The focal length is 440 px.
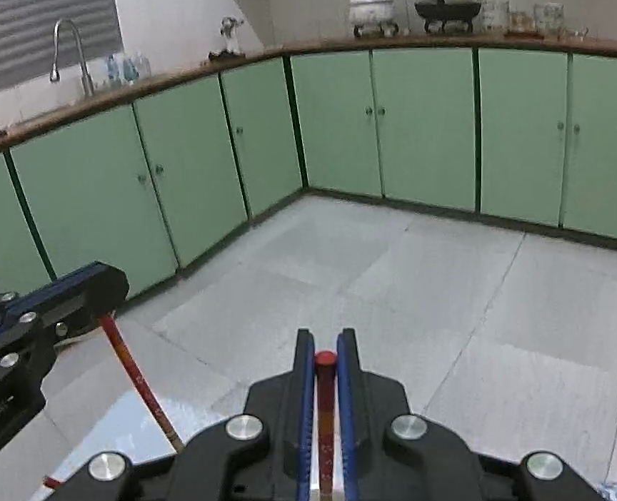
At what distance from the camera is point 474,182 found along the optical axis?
5.620 ft

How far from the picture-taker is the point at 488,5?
1.405m

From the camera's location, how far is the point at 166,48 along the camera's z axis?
2033 mm

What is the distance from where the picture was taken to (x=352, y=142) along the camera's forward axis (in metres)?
2.001

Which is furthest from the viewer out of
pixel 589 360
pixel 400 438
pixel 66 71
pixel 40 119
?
pixel 66 71

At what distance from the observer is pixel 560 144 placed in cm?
139.8

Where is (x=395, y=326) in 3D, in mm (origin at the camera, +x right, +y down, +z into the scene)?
(268, 237, 1332)

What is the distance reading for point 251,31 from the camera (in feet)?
7.998

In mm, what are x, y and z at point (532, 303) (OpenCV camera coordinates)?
(730, 179, 1294)

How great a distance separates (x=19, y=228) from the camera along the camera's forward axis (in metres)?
1.208

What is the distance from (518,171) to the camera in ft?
5.130

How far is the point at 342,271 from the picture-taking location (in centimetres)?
165.4

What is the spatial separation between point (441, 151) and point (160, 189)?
1.144 metres

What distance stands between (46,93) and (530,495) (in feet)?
6.898

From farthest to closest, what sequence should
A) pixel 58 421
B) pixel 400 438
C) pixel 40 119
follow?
pixel 40 119 > pixel 58 421 > pixel 400 438

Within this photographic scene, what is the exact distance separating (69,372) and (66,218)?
1.744ft

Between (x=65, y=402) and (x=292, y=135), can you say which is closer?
(x=65, y=402)

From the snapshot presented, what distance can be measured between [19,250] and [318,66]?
148.1cm

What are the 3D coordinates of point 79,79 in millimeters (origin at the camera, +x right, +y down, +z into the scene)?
(-1068, -779, 1718)

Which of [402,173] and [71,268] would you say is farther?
[402,173]

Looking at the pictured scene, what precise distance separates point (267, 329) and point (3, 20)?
171.4 cm

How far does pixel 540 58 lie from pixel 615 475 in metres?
1.336

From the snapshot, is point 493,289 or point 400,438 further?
point 493,289
